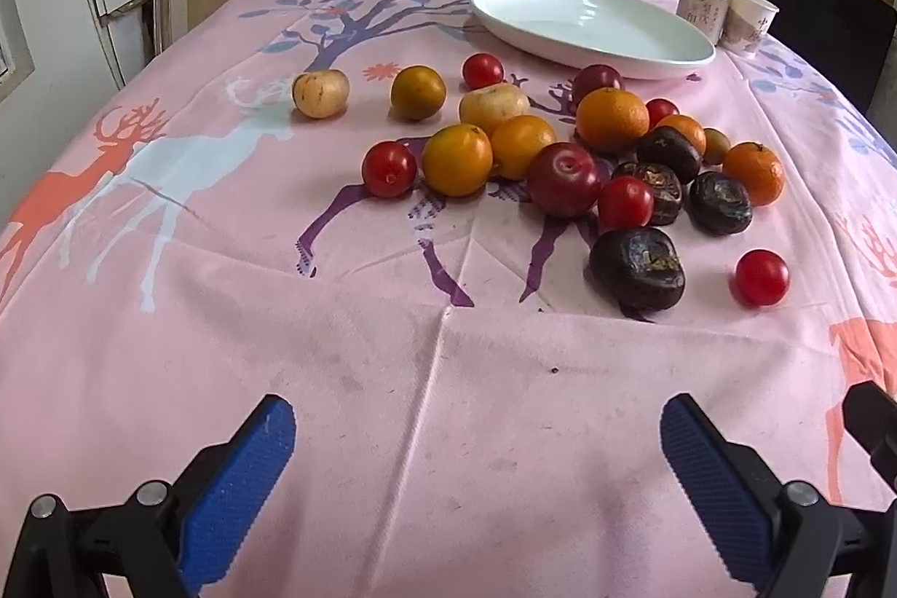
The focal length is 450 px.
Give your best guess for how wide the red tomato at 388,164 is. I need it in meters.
Roughly 0.029 m.
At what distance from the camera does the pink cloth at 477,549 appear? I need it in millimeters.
Roughly 129 mm.
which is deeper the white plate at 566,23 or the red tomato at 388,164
The white plate.
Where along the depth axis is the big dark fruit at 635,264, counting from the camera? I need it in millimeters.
Roughly 190 mm.
